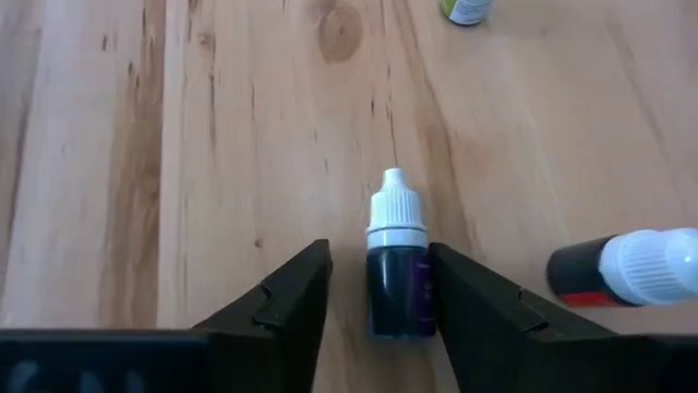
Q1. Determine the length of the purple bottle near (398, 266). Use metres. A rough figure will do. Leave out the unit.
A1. 0.04

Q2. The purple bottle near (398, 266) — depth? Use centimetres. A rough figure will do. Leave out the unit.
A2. 8

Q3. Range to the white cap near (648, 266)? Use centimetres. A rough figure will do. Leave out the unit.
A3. 7

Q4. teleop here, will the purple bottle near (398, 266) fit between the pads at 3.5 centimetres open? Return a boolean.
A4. True

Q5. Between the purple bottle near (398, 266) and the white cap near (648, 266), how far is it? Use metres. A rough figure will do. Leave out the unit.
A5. 0.05

